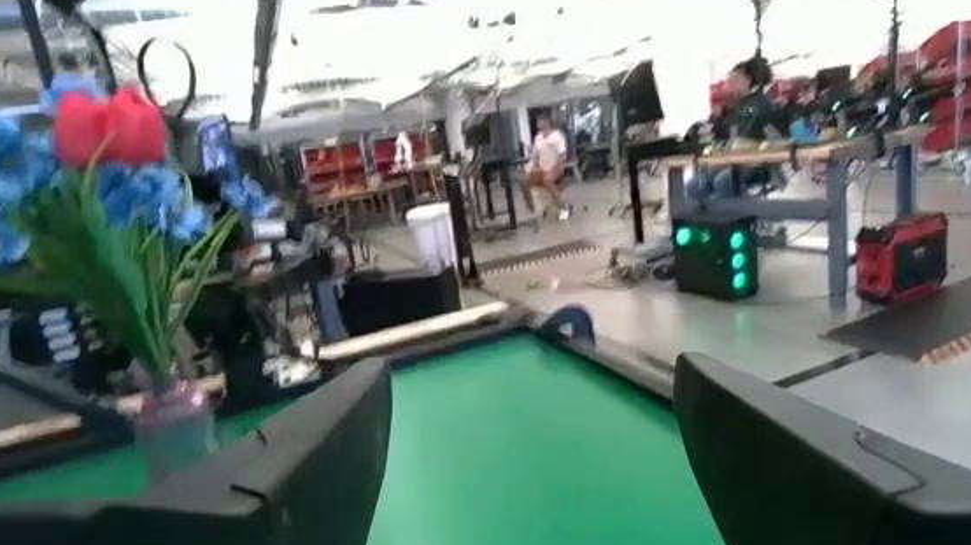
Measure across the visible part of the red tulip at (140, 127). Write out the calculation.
True size: about 4.5 cm
Opposite edges: (107, 126), (164, 128)
Size in the image = sqrt((164 - 107)^2 + (128 - 126)^2) = 57 px
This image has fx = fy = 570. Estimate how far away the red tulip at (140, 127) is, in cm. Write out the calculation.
Distance from the camera = focal length * true size / size in the image = 570 * 4.5 / 57 = 45.0 cm
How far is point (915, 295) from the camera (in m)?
2.949
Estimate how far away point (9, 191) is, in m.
0.384
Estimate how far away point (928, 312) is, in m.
2.735
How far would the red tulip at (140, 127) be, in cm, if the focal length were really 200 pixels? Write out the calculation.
Distance from the camera = focal length * true size / size in the image = 200 * 4.5 / 57 = 15.8 cm
